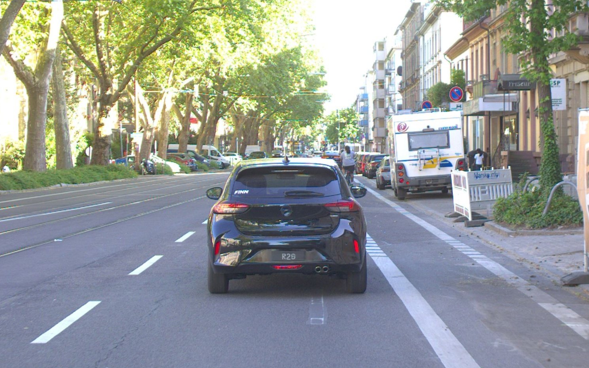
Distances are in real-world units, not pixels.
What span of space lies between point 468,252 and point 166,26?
55020mm

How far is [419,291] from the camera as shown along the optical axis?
1495 cm

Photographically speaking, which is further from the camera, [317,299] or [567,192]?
[567,192]

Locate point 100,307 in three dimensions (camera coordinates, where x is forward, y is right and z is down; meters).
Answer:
(13.41, -1.91, 1.21)

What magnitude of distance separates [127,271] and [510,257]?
591 centimetres

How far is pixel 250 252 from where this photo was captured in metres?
13.6

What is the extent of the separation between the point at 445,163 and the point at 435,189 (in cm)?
99

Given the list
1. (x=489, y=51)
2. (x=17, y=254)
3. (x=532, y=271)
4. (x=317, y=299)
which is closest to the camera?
(x=317, y=299)

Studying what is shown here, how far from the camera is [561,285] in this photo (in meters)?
15.9

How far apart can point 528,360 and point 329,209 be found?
13.2ft

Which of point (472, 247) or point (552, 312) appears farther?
point (472, 247)

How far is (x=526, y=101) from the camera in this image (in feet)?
201

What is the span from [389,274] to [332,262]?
350cm

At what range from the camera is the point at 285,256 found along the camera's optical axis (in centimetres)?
1348

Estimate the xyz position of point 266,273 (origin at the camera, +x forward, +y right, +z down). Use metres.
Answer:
(13.57, -0.28, 0.89)

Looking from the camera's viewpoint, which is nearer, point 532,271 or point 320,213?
point 320,213

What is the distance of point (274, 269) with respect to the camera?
13537mm

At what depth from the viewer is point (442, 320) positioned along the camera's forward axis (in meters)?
12.5

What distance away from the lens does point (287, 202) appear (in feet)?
44.7

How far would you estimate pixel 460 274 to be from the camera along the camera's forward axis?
1714cm

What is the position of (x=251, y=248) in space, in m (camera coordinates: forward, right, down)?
(13.48, -0.43, 0.63)

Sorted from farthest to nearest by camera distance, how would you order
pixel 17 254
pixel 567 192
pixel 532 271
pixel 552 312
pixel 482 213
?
1. pixel 482 213
2. pixel 567 192
3. pixel 17 254
4. pixel 532 271
5. pixel 552 312

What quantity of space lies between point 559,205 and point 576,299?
32.7ft
